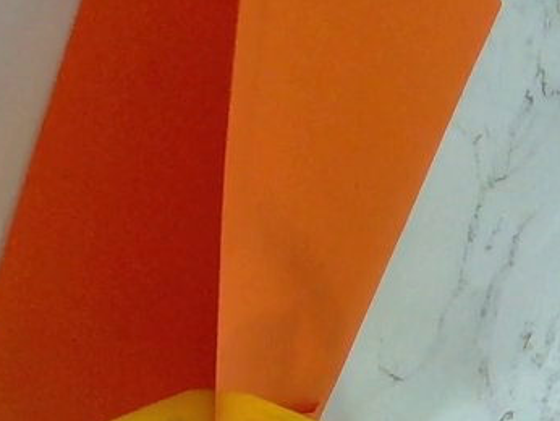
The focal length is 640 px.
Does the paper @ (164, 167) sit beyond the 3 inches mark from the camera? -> Yes
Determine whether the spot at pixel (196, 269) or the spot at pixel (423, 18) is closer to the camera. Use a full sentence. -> Weighing the spot at pixel (196, 269) against the spot at pixel (423, 18) for camera distance, the nearer is the spot at pixel (196, 269).
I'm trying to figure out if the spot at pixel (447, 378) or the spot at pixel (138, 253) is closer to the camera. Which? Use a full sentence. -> Out of the spot at pixel (447, 378) and the spot at pixel (138, 253), closest to the camera is the spot at pixel (138, 253).
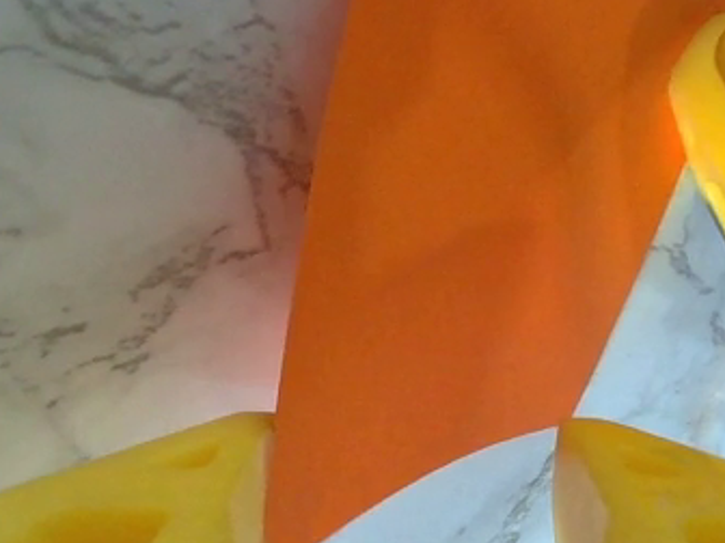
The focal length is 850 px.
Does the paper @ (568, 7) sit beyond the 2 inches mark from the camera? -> Yes
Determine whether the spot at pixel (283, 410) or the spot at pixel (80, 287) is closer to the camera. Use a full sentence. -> Weighing the spot at pixel (283, 410) against the spot at pixel (80, 287) for camera distance, the nearer is the spot at pixel (80, 287).
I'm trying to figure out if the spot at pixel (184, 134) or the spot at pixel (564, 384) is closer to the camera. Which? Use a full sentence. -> Out of the spot at pixel (184, 134) and the spot at pixel (564, 384), closest to the camera is the spot at pixel (184, 134).
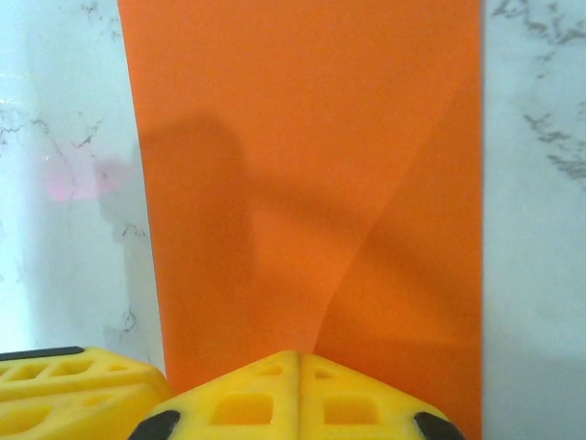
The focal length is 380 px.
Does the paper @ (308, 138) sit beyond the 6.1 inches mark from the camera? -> No
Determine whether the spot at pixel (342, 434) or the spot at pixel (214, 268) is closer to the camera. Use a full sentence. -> Weighing the spot at pixel (342, 434) against the spot at pixel (214, 268) for camera distance, the nearer is the spot at pixel (342, 434).
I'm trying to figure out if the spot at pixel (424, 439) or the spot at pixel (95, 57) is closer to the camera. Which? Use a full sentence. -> Out of the spot at pixel (424, 439) and the spot at pixel (95, 57), closest to the camera is the spot at pixel (424, 439).
